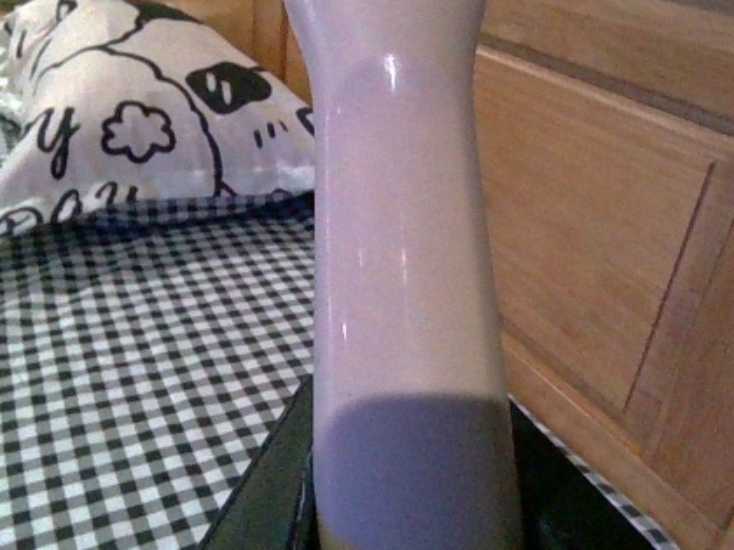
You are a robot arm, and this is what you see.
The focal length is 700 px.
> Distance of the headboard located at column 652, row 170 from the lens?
43.9 cm
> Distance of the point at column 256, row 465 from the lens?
7.9 cm
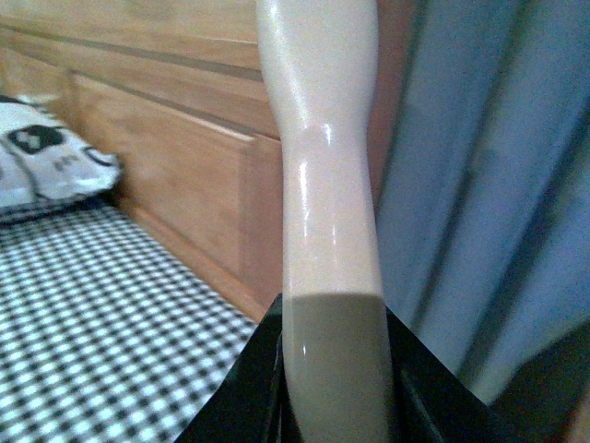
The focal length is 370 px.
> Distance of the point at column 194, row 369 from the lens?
41.7 cm
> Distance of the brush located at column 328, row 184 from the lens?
8.8 cm
